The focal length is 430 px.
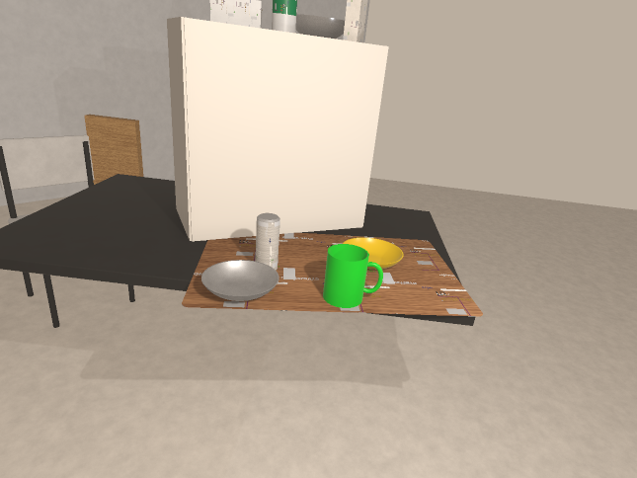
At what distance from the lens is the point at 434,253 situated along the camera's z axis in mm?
1204

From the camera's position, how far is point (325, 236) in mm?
1246

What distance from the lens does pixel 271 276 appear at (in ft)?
3.113

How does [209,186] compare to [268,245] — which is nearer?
[268,245]

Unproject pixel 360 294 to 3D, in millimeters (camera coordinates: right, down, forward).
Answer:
(91, 120, 903)

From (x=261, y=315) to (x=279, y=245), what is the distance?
135.6 centimetres

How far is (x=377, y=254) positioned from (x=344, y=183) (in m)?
0.246

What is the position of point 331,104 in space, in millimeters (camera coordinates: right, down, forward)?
(35, -358, 1140)

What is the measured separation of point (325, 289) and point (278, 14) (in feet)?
2.235

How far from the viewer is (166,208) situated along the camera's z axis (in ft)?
4.379

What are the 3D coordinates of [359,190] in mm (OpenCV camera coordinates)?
(126, -147, 1284)

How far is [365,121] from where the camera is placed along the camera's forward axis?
1.202 metres

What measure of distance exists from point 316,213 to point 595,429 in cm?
164.7

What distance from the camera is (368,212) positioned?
147.9 centimetres

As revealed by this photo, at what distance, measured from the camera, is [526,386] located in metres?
2.046

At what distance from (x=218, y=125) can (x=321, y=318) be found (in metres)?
1.606

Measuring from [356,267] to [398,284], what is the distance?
198 millimetres

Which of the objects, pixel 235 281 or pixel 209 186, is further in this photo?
pixel 209 186

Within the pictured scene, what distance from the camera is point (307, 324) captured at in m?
2.387

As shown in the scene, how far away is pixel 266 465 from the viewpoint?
154.6 cm
